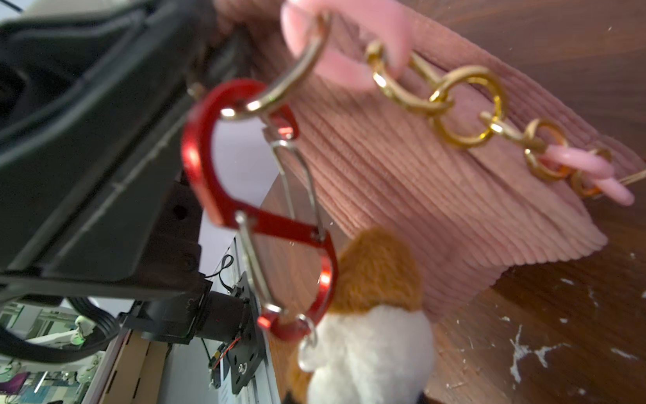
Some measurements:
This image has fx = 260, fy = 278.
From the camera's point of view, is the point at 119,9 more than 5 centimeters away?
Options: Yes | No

Yes

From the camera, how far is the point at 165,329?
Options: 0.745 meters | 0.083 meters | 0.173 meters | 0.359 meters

0.359 meters

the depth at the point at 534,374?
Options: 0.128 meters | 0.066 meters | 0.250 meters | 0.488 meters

0.128 meters

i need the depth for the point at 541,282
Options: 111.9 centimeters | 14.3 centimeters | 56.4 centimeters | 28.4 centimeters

14.3 centimeters

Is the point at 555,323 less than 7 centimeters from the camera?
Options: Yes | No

No

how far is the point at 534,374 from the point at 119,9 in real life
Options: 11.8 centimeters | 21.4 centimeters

21.4 centimeters

